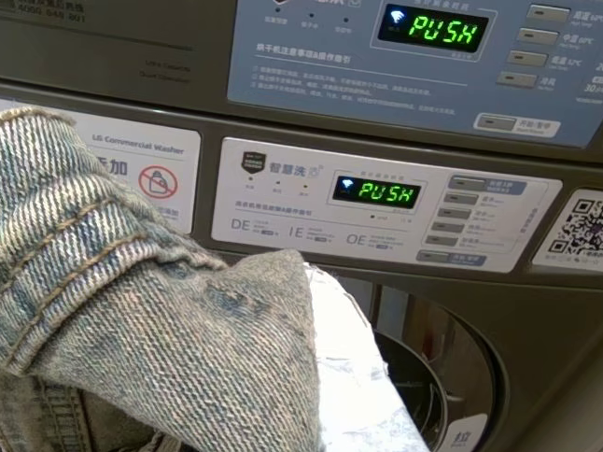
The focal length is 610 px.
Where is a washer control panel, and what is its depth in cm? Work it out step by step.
Location: (377, 203)
Endpoints: (217, 188), (535, 229)
Apparent size = sqrt((535 - 217)^2 + (229 - 188)^2) = 321 px
Real size ≈ 28.2 cm
Distance = focal length * real size / apparent size = 610 * 28.2 / 321 = 53.6 cm
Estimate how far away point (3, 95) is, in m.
0.475
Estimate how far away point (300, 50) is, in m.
0.426
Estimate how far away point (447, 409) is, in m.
0.753
